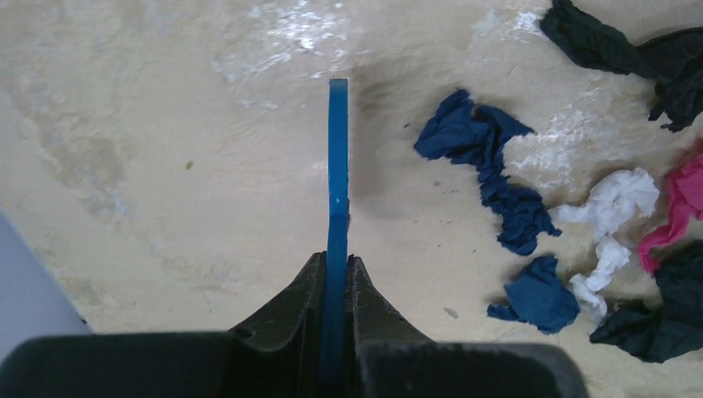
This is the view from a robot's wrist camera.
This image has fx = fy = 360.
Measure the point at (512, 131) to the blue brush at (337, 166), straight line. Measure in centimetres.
Looks like 11.1 cm.
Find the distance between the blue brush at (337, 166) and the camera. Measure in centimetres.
Close to 14.1 cm.
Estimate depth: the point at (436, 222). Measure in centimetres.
I'd estimate 24.7 cm.
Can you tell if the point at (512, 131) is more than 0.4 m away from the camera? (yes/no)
No.
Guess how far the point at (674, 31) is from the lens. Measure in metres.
Maybe 0.165 m.
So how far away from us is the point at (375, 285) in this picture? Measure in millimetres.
Maybe 289 mm.
